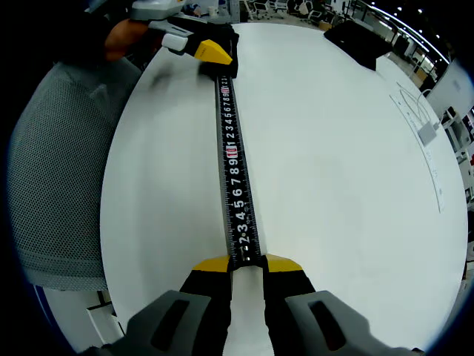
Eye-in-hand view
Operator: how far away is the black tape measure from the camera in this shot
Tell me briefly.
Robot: Somewhere near 12.0 cm.
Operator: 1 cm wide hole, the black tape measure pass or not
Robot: no
